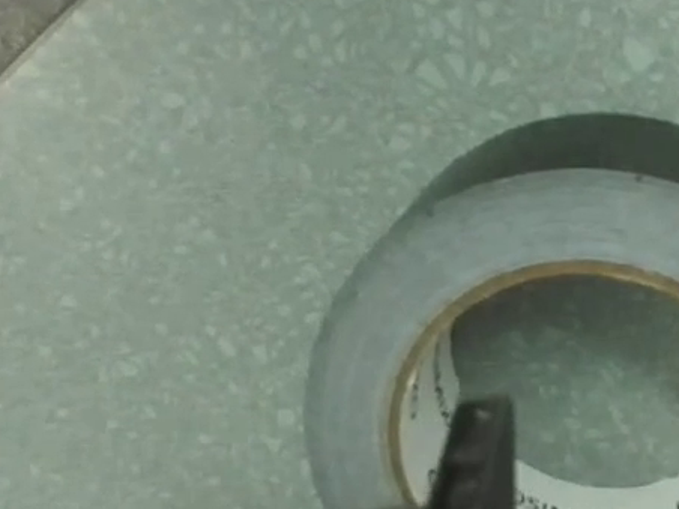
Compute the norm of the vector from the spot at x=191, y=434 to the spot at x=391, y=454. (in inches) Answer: 3.7 in.
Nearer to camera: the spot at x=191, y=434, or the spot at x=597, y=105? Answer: The spot at x=597, y=105.
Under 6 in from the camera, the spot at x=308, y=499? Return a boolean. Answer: False
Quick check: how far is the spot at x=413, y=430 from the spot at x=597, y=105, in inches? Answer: 3.3 in.
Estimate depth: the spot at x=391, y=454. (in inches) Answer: 9.0 in.
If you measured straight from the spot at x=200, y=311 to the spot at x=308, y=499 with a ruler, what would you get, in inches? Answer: 2.3 in.
